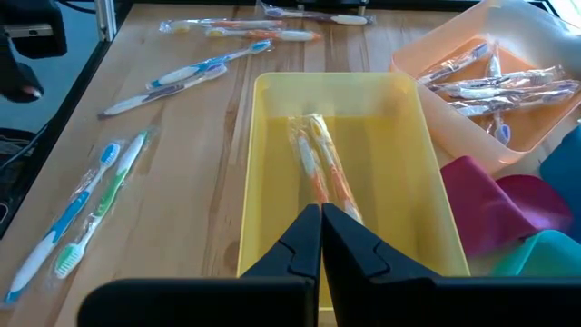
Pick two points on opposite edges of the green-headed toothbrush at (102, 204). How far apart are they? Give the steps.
Actual span ≈ 17.5 cm
Edge pixels: (57, 277), (146, 137)
Span in the image = √((146 - 57)² + (277 - 137)²) = 166 px
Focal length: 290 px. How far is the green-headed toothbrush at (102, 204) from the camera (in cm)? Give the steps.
Distance = focal length × actual span / span in the image = 290 × 17.5 / 166 = 30.6 cm
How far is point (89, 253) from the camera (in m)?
0.299
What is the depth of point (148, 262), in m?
0.295
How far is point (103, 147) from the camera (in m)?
0.368
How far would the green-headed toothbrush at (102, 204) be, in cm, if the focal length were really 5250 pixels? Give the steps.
Distance = focal length × actual span / span in the image = 5250 × 17.5 / 166 = 553.5 cm
